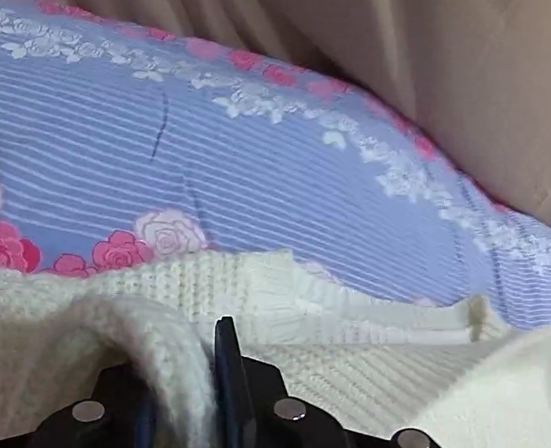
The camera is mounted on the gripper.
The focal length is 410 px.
What's nearer the camera in this picture, the spot at [476, 190] or the spot at [410, 1]?
Options: the spot at [410, 1] | the spot at [476, 190]
the spot at [410, 1]
distance camera the spot at [334, 265]
Options: 25.7 cm | 59.0 cm | 17.0 cm | 39.0 cm
25.7 cm
Estimate the camera's range to the spot at [375, 269].
Options: 16.1 cm | 27.6 cm | 81.0 cm | 47.3 cm
27.6 cm
I want the depth gap: how far behind the spot at [126, 337] is the spot at [387, 269]?
Options: 31.8 cm | 18.8 cm
18.8 cm
What's the distance between the spot at [334, 265] and the spot at [387, 269]?
Options: 5.1 cm | 2.3 cm | 3.4 cm
5.1 cm
The spot at [465, 167] is how far from the camera?
Options: 99.4 cm | 50.8 cm
50.8 cm
